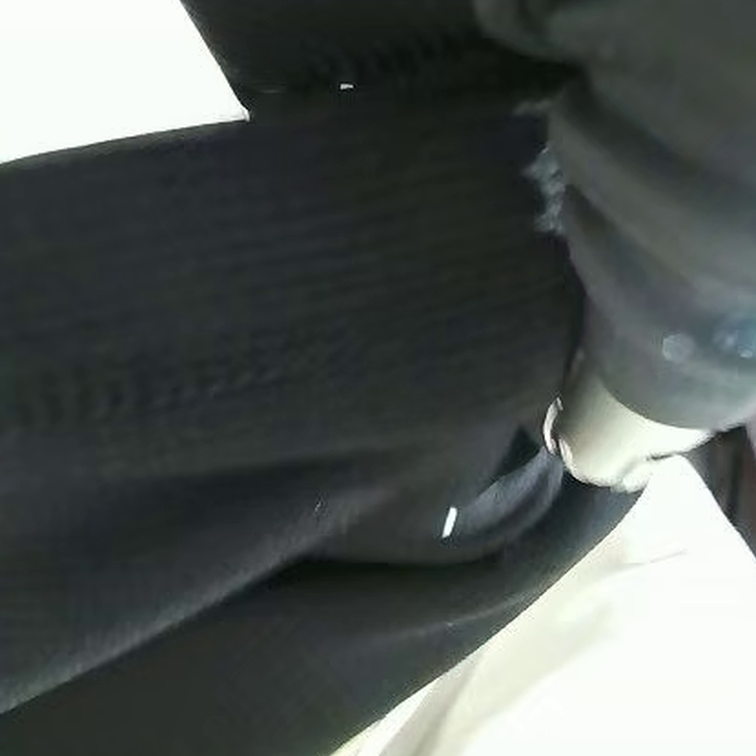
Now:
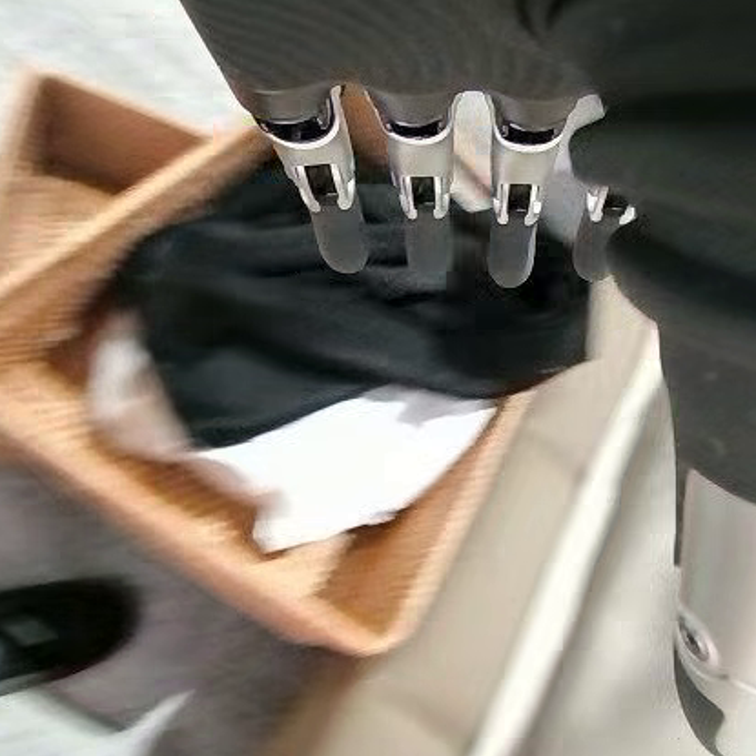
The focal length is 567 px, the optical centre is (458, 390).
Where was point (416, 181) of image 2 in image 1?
moved
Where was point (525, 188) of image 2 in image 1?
moved
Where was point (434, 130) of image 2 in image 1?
moved
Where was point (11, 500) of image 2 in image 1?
out of view
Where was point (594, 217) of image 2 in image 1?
moved
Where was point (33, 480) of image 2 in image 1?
out of view
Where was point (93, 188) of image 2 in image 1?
out of view
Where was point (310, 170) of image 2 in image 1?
moved
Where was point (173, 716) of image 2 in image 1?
out of view
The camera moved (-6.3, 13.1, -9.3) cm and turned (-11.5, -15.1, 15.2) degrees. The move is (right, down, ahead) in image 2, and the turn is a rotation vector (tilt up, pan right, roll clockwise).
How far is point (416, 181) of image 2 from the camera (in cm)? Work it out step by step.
Match in image 1: it moved, so can't triangulate
Depth by eye ~ 15.0 cm
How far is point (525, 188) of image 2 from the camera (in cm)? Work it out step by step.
Match in image 1: it moved, so can't triangulate
Depth by eye ~ 14.8 cm
